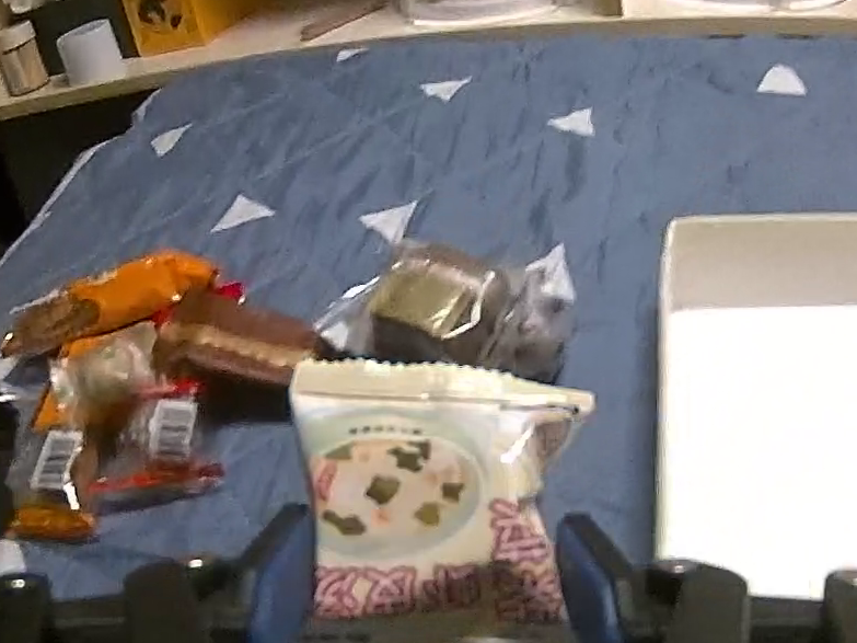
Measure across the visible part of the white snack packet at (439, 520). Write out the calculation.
Physical size ≈ 4.6 cm
Edge pixels: (439, 615), (440, 364)
Size in the image = √((440 − 439)² + (615 − 364)²) = 251 px
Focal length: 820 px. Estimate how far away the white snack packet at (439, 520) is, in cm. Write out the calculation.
Distance = focal length × physical size / size in the image = 820 × 4.6 / 251 = 15.0 cm
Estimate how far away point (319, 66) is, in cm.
66.4
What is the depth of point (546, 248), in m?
0.441
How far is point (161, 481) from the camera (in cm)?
34.6
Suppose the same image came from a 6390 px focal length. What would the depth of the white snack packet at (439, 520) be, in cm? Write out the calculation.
Distance = focal length × physical size / size in the image = 6390 × 4.6 / 251 = 117.1 cm
